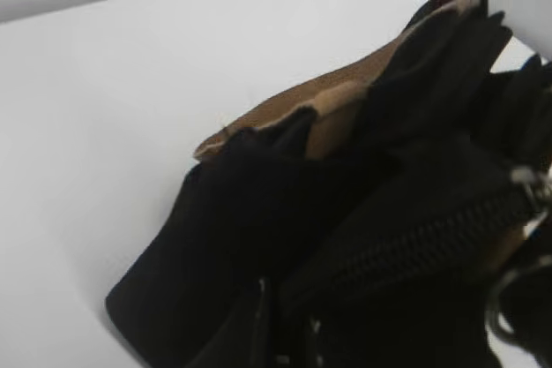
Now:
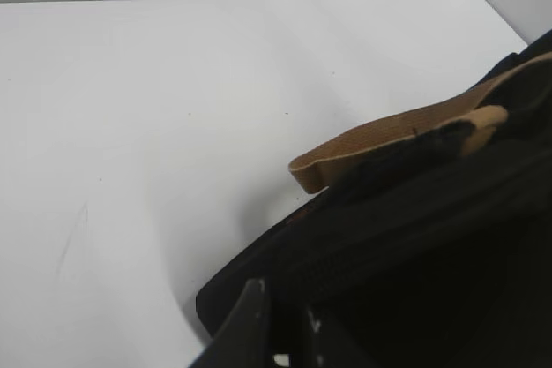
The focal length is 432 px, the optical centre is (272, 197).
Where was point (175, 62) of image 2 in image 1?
[44, 84]
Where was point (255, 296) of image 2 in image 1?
on the gripper
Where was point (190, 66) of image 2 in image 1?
[62, 85]
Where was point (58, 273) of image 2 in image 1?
out of view
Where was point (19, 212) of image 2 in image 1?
out of view
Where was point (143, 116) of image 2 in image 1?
[12, 152]
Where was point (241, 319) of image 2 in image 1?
on the gripper
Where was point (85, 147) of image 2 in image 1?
out of view
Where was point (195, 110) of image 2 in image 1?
[74, 132]
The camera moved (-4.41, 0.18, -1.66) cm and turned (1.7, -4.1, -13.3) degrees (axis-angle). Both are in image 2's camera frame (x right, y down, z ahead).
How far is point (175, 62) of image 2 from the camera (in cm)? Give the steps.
Match in image 1: (44, 84)
Lens distortion: small
With the camera's turn undone = (44, 84) rotated by (-1.7, 4.1, 13.3) degrees = (113, 57)
Disparity in x = 113 - 175 = -62 px
Pixels from centre = 113 - 272 = -159 px
Depth = (focal length * move right - pixels from centre * move ahead) / disparity = (432 * (-4.41) - (-159) * (-1.66)) / (-62) = (-1905.12 - 263.94) / (-62) = -2169.06 / (-62) = 35.0 cm
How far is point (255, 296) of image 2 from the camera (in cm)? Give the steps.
Match in image 1: it moves with the camera, so can't triangulate
Depth by eye: about 10.6 cm
